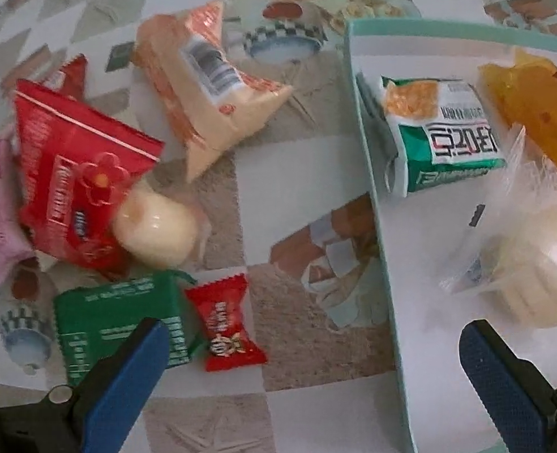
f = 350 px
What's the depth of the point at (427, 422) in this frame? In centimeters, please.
13.7 cm.
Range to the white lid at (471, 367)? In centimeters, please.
8.8 cm.
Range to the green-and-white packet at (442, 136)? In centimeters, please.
13.8 cm.
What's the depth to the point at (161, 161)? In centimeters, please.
18.1 cm.
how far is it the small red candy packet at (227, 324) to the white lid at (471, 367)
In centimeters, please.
9.9 cm.
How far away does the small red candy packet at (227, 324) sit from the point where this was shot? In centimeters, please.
14.5 cm.
